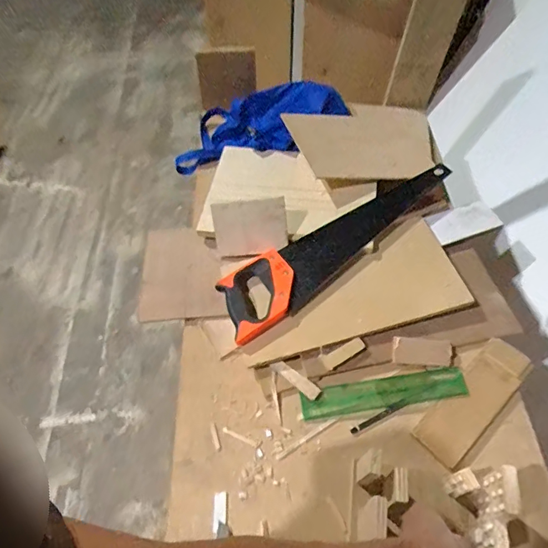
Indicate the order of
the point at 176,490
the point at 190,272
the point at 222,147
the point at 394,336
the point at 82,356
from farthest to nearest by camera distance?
1. the point at 82,356
2. the point at 222,147
3. the point at 190,272
4. the point at 394,336
5. the point at 176,490

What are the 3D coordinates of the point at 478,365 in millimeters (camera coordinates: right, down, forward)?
(318, 143, 687)

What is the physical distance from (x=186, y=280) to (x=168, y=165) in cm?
115.7

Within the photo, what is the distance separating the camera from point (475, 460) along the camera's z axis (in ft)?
2.059

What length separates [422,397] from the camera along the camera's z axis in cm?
67.1

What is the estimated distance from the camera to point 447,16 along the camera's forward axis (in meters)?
0.867

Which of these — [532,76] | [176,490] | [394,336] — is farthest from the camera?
[532,76]

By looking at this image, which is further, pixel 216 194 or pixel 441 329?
pixel 216 194

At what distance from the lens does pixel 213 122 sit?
0.930 meters

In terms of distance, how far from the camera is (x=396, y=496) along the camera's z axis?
526mm

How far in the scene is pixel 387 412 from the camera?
0.662 meters

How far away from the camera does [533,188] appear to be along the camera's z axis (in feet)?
3.608

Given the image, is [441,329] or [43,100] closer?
[441,329]

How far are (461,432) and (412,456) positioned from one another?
0.081m

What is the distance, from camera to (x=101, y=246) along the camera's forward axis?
1.688 metres

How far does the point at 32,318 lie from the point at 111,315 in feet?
0.999

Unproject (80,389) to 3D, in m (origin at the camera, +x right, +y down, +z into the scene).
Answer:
(-0.682, 0.405, 1.555)

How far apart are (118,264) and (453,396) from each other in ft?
4.451

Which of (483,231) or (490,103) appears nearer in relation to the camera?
(483,231)

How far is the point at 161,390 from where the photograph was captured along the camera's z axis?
5.057ft

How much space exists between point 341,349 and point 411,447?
0.556 feet

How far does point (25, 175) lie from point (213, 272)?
154.0 centimetres

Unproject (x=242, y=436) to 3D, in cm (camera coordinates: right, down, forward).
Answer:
(-4.6, 23.9, 64.9)
